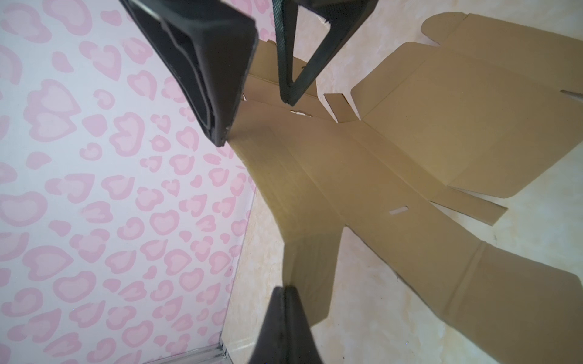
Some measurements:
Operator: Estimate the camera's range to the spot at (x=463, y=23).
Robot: 0.302 m from the camera.
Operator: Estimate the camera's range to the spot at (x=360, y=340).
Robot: 0.342 m from the camera.
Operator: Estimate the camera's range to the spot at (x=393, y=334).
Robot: 0.308 m from the camera.
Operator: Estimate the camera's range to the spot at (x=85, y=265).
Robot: 0.488 m from the camera.
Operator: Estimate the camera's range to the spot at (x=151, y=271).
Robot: 0.570 m from the camera.
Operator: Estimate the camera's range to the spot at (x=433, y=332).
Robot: 0.274 m from the camera.
